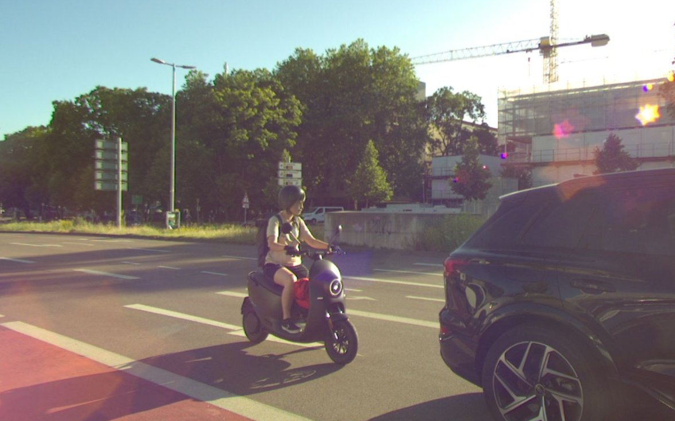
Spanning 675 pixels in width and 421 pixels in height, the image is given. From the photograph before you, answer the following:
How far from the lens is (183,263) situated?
16107 millimetres

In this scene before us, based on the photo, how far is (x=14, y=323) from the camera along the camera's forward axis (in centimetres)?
797

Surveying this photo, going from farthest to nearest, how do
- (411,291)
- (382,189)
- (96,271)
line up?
1. (382,189)
2. (96,271)
3. (411,291)

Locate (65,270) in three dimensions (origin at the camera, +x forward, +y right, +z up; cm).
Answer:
(1500, -668, -142)

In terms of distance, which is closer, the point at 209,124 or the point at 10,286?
the point at 10,286

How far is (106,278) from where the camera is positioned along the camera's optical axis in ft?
42.4

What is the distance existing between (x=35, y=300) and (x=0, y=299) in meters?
0.65

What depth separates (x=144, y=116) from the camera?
7896cm

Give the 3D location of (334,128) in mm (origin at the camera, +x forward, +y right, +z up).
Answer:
(75119, -282, 10424)

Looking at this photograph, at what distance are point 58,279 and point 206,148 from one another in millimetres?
58055

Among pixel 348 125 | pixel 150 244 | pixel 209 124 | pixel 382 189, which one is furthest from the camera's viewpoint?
pixel 348 125

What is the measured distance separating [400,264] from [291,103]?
56.7 m

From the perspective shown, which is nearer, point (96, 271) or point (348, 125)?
point (96, 271)

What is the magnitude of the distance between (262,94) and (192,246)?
45.6 meters

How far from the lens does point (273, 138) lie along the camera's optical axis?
6259cm

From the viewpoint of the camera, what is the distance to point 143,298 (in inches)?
392

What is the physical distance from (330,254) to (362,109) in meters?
75.5

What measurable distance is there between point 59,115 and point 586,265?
299 feet

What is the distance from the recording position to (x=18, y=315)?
865 centimetres

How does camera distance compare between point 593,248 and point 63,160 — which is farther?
point 63,160

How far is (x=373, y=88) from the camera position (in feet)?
260

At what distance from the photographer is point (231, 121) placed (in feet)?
204

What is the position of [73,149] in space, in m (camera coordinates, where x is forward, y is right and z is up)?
(82.86, -36.08, 8.31)
